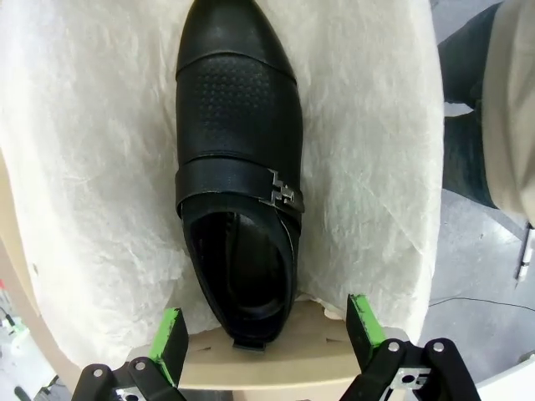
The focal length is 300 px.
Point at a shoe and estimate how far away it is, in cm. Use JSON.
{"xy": [240, 208], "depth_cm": 17.7}
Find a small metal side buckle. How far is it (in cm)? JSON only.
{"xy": [282, 194], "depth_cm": 19.2}
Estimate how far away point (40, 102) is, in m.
0.135
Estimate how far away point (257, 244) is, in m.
0.222
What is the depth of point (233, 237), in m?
0.220
